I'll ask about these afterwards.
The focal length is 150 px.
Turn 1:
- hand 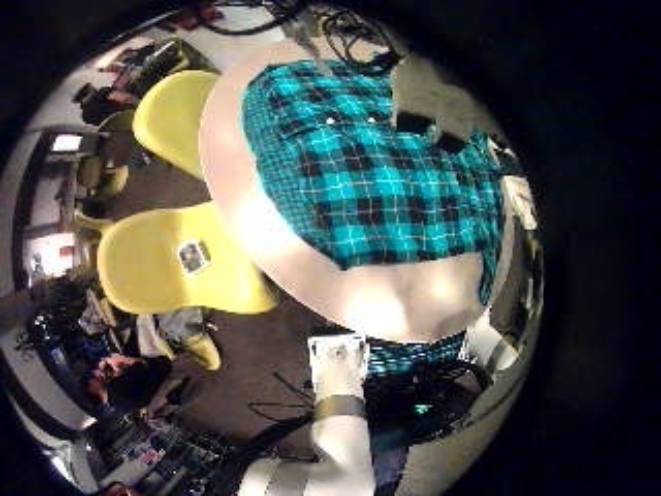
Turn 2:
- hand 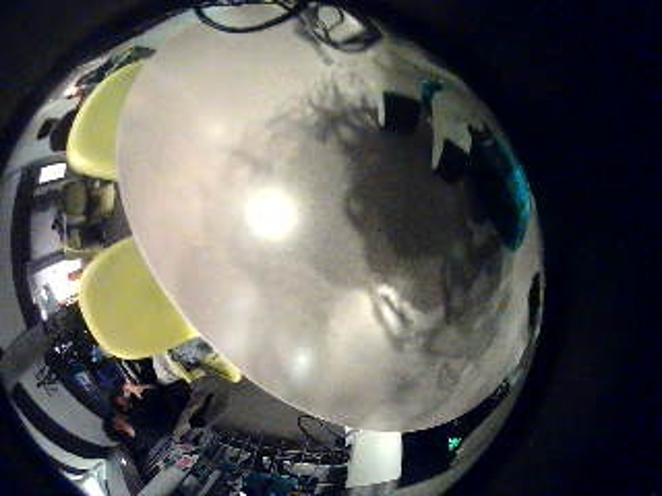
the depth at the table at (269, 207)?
6.2 cm.
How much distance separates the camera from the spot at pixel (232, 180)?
6.4 cm.
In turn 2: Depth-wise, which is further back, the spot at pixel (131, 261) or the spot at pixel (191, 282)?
The spot at pixel (131, 261).
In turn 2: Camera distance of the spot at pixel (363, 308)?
6.4 cm.
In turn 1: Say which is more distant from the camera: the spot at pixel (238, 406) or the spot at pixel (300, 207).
The spot at pixel (238, 406).
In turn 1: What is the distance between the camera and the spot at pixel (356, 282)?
22.5 cm.
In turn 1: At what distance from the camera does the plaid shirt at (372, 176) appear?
17.4 cm.
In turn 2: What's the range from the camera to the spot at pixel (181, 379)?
93.2 cm.
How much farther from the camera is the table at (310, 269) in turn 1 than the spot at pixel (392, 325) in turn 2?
18.3 cm.
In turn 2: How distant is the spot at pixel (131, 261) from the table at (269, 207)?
64.4 cm.
